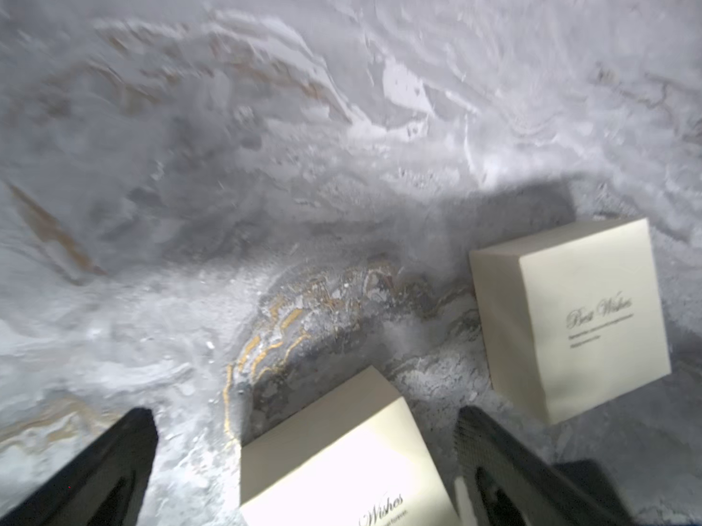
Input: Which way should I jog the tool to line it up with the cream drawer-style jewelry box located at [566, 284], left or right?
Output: Right, I think.
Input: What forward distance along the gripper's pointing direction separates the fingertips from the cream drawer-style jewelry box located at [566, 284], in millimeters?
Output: I'd say 68 mm.
